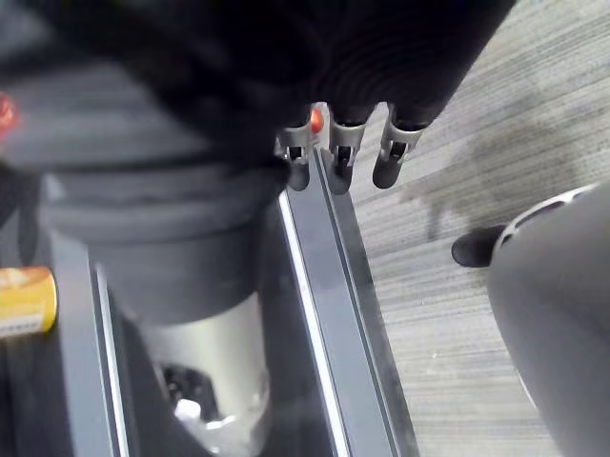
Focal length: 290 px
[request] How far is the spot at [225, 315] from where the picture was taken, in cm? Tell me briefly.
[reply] 7.2cm, roughly.
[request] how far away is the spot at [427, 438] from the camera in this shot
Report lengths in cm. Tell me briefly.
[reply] 57.0cm, roughly.
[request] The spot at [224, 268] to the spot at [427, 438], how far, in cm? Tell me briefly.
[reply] Just about 69.3cm.
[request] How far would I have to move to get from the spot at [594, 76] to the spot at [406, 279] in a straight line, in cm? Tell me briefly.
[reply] roughly 47.0cm
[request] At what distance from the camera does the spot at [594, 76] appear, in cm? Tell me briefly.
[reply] 47.2cm, roughly.
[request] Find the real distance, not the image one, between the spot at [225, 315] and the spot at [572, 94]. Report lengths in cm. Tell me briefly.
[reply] About 69.4cm.
